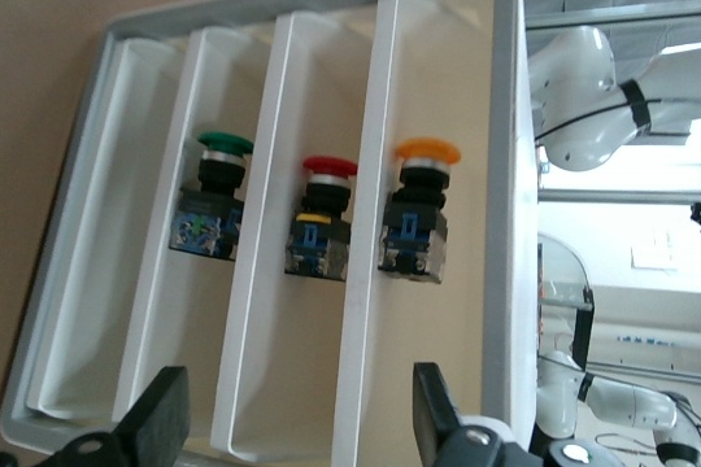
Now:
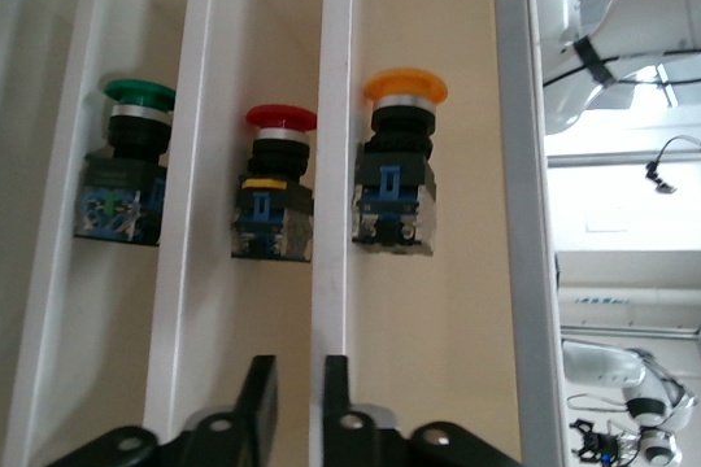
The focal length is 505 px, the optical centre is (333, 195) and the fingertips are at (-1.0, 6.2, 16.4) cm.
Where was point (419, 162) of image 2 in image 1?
[433, 212]
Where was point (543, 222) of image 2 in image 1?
[511, 266]
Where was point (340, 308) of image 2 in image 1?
[363, 319]
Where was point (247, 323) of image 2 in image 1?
[295, 325]
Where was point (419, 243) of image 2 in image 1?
[428, 274]
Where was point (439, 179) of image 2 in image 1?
[451, 224]
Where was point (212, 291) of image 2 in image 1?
[270, 298]
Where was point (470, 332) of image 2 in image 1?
[468, 346]
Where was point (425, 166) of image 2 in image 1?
[437, 215]
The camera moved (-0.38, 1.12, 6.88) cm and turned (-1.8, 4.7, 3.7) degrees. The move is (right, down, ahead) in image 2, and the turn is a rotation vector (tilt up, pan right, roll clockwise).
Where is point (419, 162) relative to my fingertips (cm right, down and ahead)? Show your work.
Same point in image 1: (433, 212)
Lens distortion: small
Without the rotation = (433, 212) rotated by (1.8, -4.7, -3.7) degrees = (391, 191)
Parallax in y = 191 − 162 = 29 px
Pixels from centre = 191 − 195 = -4 px
Depth = (focal length × move down − pixels from centre × move ahead) / parallax = (505 × 1.12 − (-4) × 6.88) / 29 = (565.6 − (-27.52)) / 29 = 593.12 / 29 = 20.5 cm
Right of the camera = (x − centre x) × depth / focal length = (419 − 333) × 20.5 / 505 = 3.5 cm
Down from the camera = (y − centre y) × depth / focal length = (162 − 195) × 20.5 / 505 = -1.3 cm
From the fingertips = (right, down, depth) − fingertips = (3.5, -1.3, 20.5) − (-1.0, 6.2, 16.4) = (4.5, -7.5, 4.1) cm
Between the fingers? no
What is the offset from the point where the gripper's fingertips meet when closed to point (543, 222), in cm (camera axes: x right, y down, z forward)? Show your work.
Same point in image 1: (511, 266)
Lens distortion: small
Without the rotation = (511, 266) rotated by (1.8, -4.7, -3.7) degrees = (469, 238)
Parallax in x = 469 − 543 = -74 px
Pixels from centre = 469 − 333 = 136 px
Depth = (focal length × move right − pixels from centre × move ahead) / parallax = (505 × (-0.38) − 136 × 6.88) / (-74) = (-191.9 − 935.68) / (-74) = -1127.58 / (-74) = 15.2 cm
Right of the camera = (x − centre x) × depth / focal length = (543 − 333) × 15.2 / 505 = 6.3 cm
Down from the camera = (y − centre y) × depth / focal length = (222 − 195) × 15.2 / 505 = 0.8 cm
From the fingertips = (right, down, depth) − fingertips = (6.3, 0.8, 15.2) − (-1.0, 6.2, 16.4) = (7.3, -5.4, -1.2) cm
Between the fingers? no
